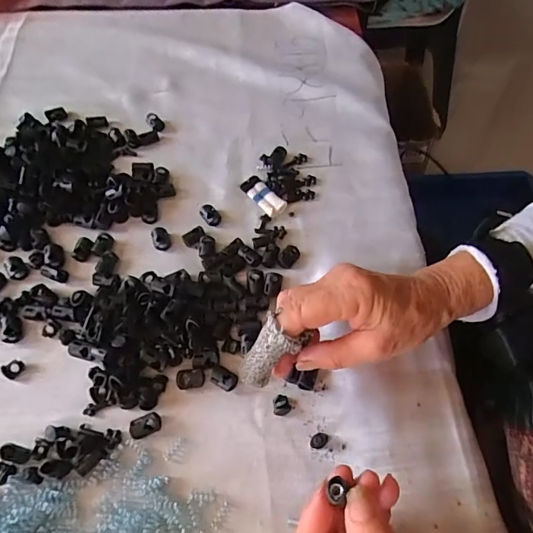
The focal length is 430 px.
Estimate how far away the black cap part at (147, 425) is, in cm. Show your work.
Opposite edges: (129, 433), (161, 418)
Physical size ≈ 2.5 cm
Apparent size = sqrt((161 - 129)^2 + (433 - 418)^2) = 35 px
Distance from the camera = focal length * physical size / apparent size = 430 * 2.5 / 35 = 30.7 cm
